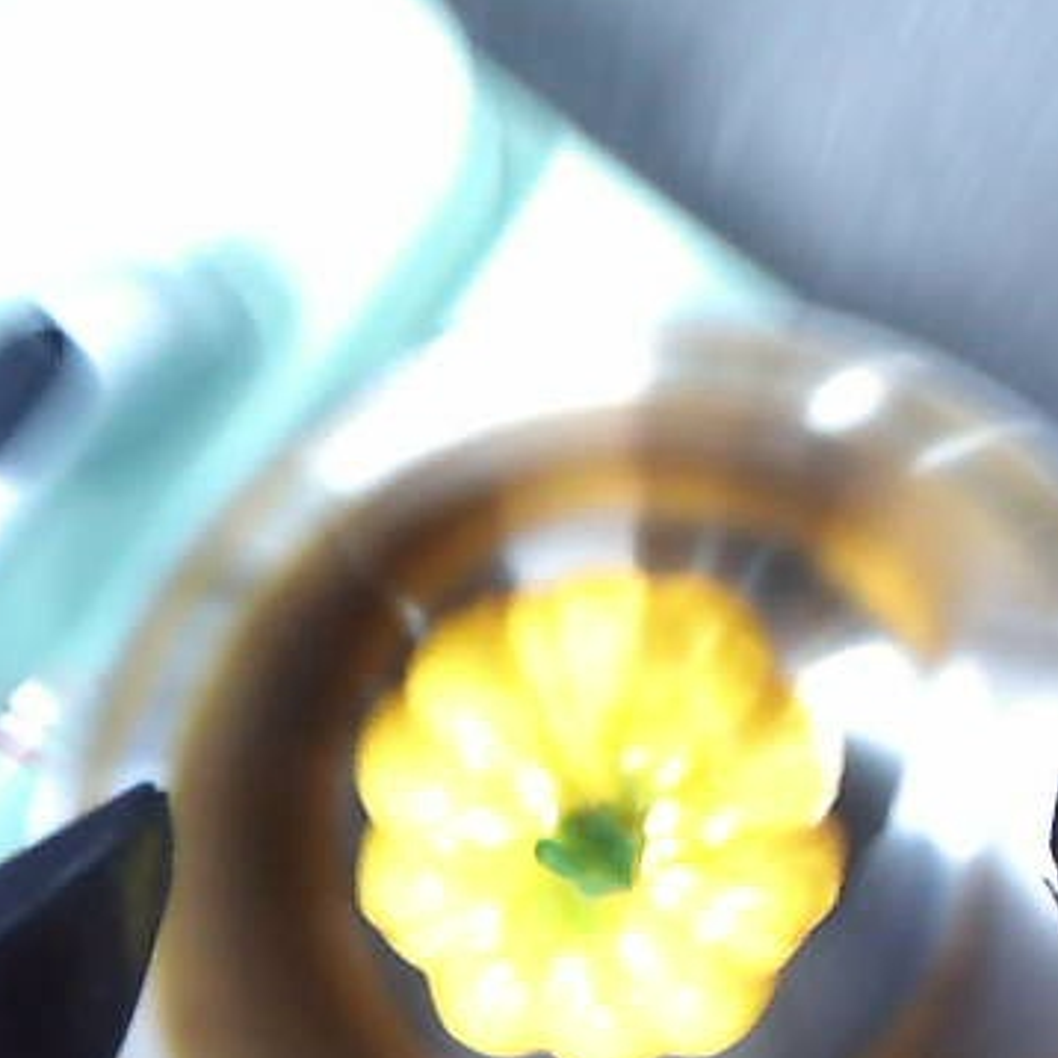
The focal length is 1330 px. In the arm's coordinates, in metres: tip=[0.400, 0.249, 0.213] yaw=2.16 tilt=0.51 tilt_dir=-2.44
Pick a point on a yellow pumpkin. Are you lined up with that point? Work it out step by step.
Yellow pumpkin: at (598, 858)
Where the gripper would land: (642, 768)
Error right in the image ≈ -0.007 m
Error up in the image ≈ -0.014 m
Image right, in the arm's axes = (cos(yaw), sin(yaw)) = (cos(2.16), sin(2.16)) = (-0.556, 0.831)
Image up, in the arm's axes = (-sin(yaw), cos(yaw)) = (-0.831, -0.556)
Move = error right · image right + error up · image up = -0.007 · (-0.556, 0.831) + (-0.014) · (-0.831, -0.556) = (0.016, 0.002) m
New position = tip + move = (0.400, 0.249) + (0.016, 0.002) = (0.416, 0.251) m
Length of the move = √(0.016² + 0.002²) = 0.016 m
Lined up (within 0.02 m)? 0.016 < 0.02, so yes
